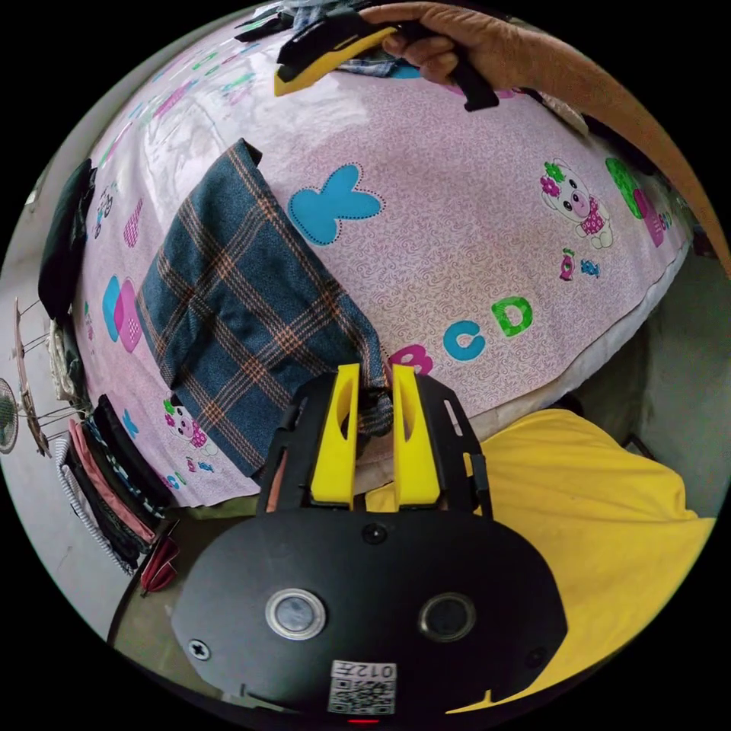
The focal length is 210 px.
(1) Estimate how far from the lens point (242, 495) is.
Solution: 0.435 m
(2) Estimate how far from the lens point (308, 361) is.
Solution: 0.242 m
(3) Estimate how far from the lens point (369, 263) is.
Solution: 0.251 m
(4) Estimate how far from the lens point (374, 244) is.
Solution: 0.243 m
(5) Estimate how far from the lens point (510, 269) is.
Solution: 0.233 m
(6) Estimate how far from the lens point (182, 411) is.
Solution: 0.369 m
